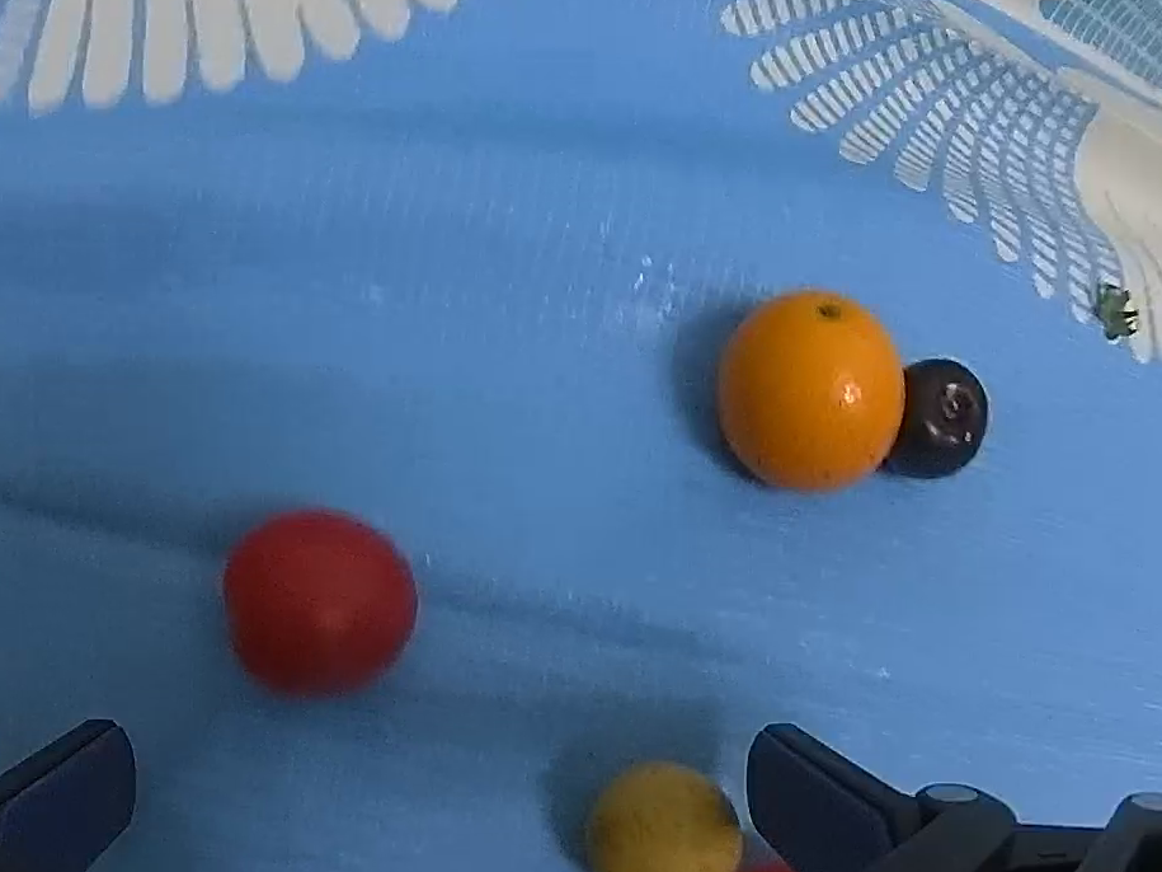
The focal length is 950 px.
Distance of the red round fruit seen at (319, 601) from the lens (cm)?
14.7
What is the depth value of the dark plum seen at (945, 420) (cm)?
17.5
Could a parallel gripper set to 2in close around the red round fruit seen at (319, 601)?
Yes
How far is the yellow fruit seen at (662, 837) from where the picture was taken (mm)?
146
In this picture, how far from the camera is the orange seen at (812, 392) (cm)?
16.5
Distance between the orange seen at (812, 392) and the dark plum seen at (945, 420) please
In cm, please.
3.7
